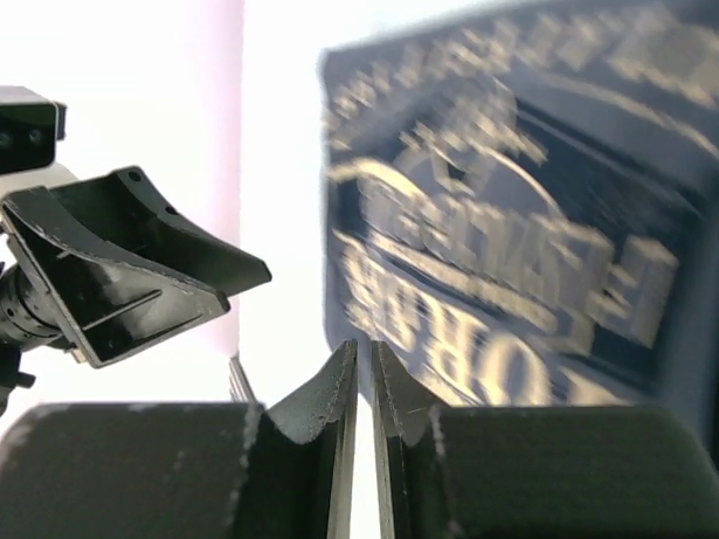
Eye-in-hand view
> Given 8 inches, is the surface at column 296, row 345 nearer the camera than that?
no
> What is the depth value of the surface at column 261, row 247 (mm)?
About 602 millimeters from the camera.
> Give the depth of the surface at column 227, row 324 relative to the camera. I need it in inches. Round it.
The surface at column 227, row 324 sits about 33 inches away.
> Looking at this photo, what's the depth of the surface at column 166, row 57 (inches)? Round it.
26 inches.
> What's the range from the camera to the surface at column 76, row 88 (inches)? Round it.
Estimated at 24 inches.
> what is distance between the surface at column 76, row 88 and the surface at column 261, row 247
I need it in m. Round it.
It's about 0.34 meters.
